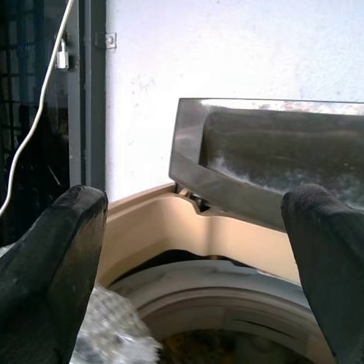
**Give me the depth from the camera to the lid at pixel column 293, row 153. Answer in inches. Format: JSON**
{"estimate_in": 16.6}

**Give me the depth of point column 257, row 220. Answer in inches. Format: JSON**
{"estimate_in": 17.5}

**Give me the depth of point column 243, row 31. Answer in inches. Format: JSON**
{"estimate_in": 23.9}

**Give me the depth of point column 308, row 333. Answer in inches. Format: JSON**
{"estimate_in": 17.4}

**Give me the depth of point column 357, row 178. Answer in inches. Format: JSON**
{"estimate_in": 15.0}

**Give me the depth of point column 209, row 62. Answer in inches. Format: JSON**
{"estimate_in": 25.8}

